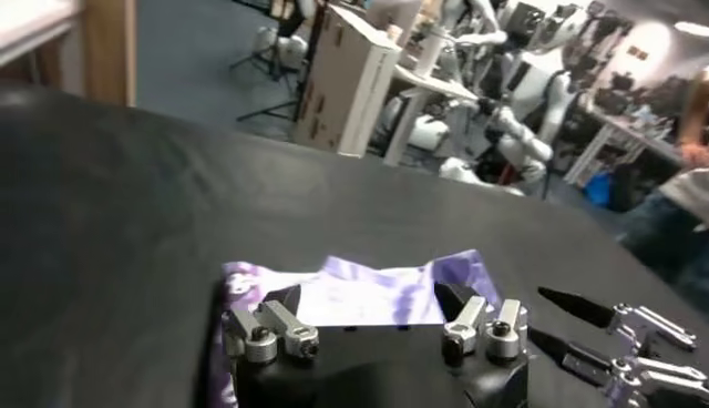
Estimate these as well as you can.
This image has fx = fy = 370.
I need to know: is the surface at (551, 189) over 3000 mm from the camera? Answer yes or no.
yes

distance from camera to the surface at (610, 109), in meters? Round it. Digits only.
4.00

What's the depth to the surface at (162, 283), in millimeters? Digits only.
319

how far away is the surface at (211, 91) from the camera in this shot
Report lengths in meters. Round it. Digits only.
2.64

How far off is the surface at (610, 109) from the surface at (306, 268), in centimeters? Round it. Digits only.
476

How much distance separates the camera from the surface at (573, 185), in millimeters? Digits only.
3880

